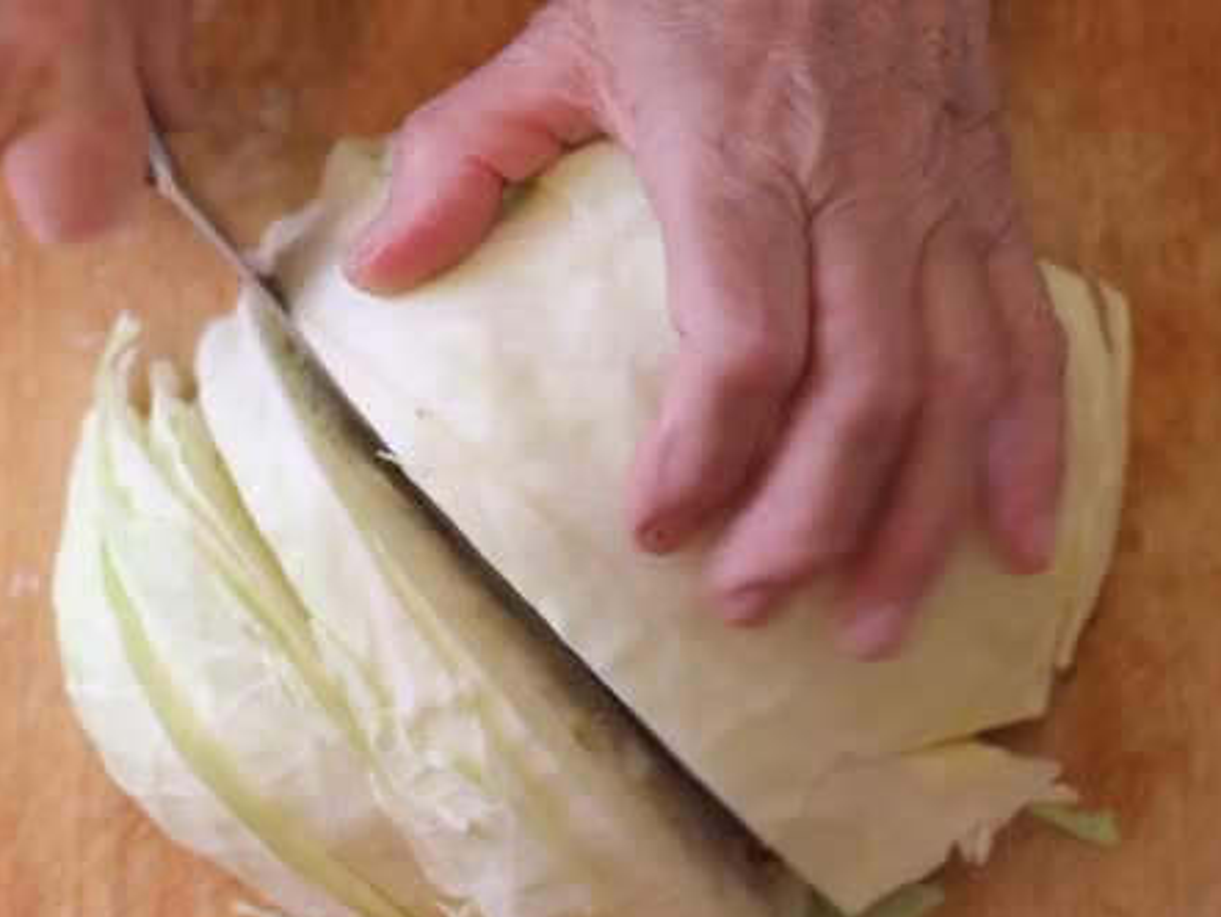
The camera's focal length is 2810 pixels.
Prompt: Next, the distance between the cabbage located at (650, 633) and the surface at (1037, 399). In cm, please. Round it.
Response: 9

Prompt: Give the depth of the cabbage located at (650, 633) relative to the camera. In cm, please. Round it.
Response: 53

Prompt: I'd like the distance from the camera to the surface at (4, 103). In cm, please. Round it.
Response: 53

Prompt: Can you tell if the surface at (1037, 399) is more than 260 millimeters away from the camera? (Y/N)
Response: Y

